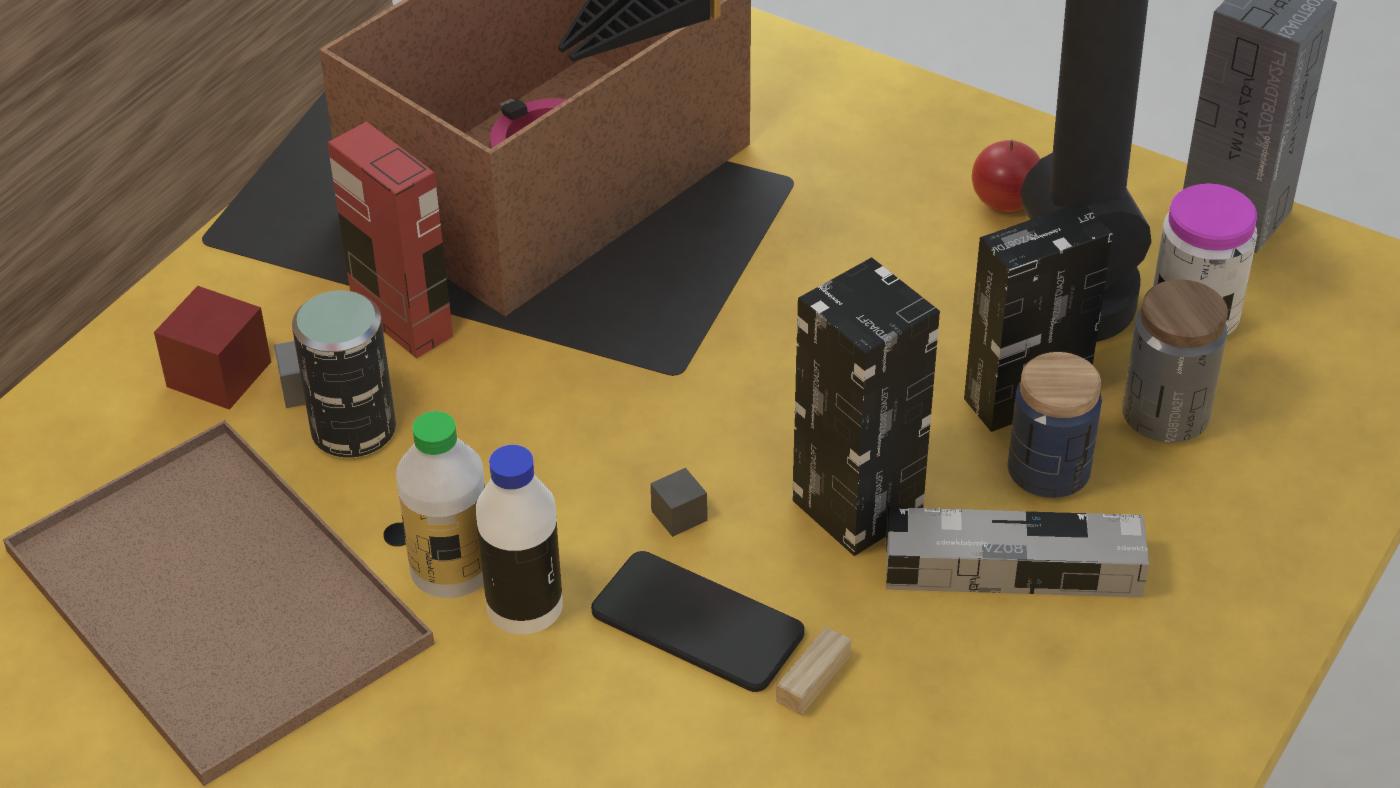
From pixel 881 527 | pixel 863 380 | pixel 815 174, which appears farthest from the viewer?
pixel 815 174

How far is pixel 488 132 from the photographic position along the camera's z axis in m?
2.11

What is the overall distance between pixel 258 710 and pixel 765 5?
1910mm

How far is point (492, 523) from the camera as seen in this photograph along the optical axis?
1.64m

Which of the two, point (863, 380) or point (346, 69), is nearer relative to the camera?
point (863, 380)

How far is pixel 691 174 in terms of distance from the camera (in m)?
2.05

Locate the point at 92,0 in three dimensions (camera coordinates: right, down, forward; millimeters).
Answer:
(-545, -353, 2136)

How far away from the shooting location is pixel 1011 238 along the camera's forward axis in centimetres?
175.2

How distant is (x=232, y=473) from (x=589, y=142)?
38.8 centimetres

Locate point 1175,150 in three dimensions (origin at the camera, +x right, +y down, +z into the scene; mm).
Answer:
(624, -320, 3123)

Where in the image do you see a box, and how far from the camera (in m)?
(862, 402), 1.644 m

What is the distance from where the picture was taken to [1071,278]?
176.8 cm

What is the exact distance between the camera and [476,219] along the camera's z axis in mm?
1893

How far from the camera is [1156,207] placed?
6.681 ft

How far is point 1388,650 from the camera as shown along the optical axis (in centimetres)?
252.5

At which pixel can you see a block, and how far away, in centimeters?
[678,501], 175.7 centimeters

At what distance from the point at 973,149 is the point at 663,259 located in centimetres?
30.7

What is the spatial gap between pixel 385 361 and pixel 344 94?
26.3 centimetres

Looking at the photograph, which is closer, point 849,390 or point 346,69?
point 849,390
